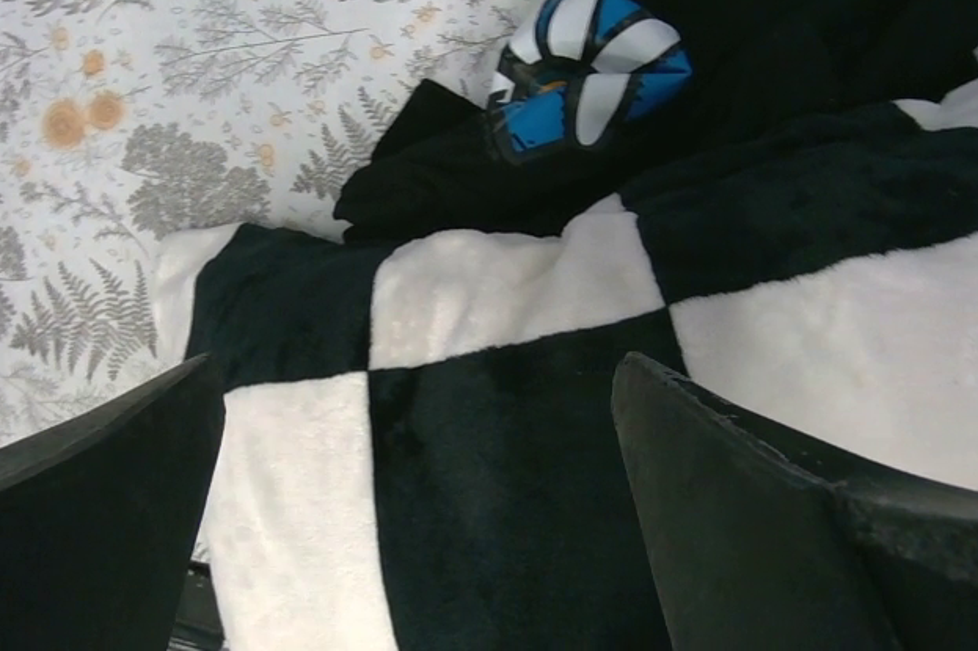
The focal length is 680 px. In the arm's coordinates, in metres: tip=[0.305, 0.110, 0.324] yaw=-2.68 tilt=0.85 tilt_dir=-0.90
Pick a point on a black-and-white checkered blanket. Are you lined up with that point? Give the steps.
Black-and-white checkered blanket: at (832, 265)
Going straight down, the gripper lands at: (508, 305)
Offset right in the picture: about 0.130 m
Offset up in the picture: about 0.018 m
Picture right, in the arm's axes = (cos(yaw), sin(yaw)) = (cos(-2.68), sin(-2.68)) = (-0.895, -0.445)
Picture up, in the arm's axes = (-sin(yaw), cos(yaw)) = (0.445, -0.895)
Move = offset right * picture right + offset up * picture up = 0.130 * (-0.895, -0.445) + 0.018 * (0.445, -0.895) = (-0.108, -0.074) m
New position = tip + move = (0.305, 0.110) + (-0.108, -0.074) = (0.197, 0.036) m
Distance to move = sqrt((-0.108)^2 + (-0.074)^2) = 0.131 m
Lined up (within 0.02 m)? 0.131 >= 0.02, so no
